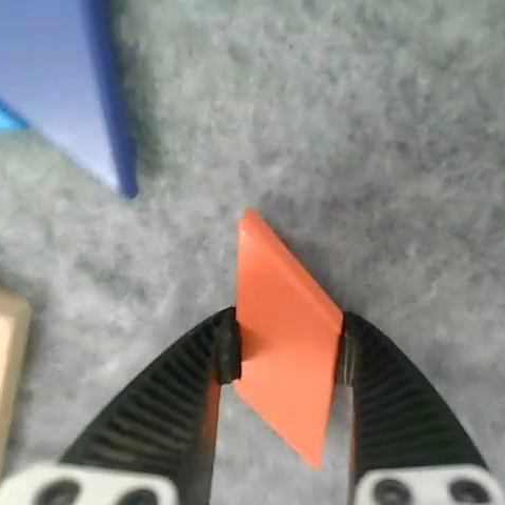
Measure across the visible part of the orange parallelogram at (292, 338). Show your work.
Physical span ≈ 2.5 cm
Opposite edges: (242, 338), (339, 339)
Apparent span = √((339 − 242)² + (339 − 338)²) = 97 px
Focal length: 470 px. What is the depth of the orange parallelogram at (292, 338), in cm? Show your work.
Depth = focal length × physical span ÷ apparent span = 470 × 2.5 ÷ 97 = 12.1 cm
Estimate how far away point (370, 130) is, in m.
0.10
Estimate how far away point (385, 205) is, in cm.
11.1
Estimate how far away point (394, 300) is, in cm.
12.3
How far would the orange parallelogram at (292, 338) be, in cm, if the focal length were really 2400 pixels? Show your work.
Depth = focal length × physical span ÷ apparent span = 2400 × 2.5 ÷ 97 = 61.9 cm
